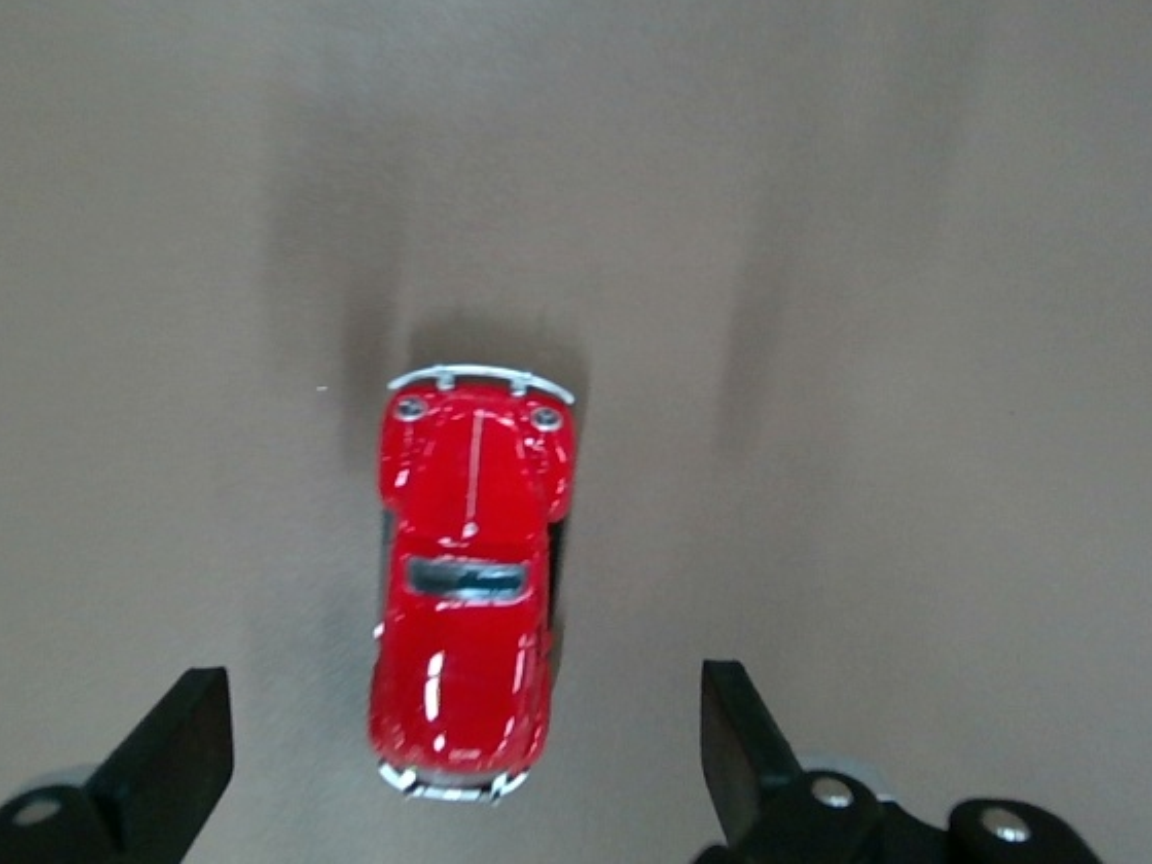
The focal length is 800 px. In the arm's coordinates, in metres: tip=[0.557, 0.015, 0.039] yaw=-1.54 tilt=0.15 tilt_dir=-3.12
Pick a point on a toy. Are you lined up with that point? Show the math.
Toy: pixel (465, 577)
Spot straight below the gripper: (474, 638)
Offset right in the picture ≈ -0.002 m
Offset up in the picture ≈ 0.014 m
Picture right, in the arm's axes = (cos(yaw), sin(yaw)) = (cos(-1.54), sin(-1.54)) = (0.031, -1.000)
Picture up, in the arm's axes = (-sin(yaw), cos(yaw)) = (1.000, 0.031)
Move = offset right × picture right + offset up × picture up = -0.002 × (0.031, -1.000) + 0.014 × (1.000, 0.031) = (0.014, 0.002) m
New position = tip + move = (0.557, 0.015) + (0.014, 0.002) = (0.571, 0.017) m
Distance to move = √(0.014² + 0.002²) = 0.014 m
Lined up (within 0.02 m)? 0.014 < 0.02, so yes
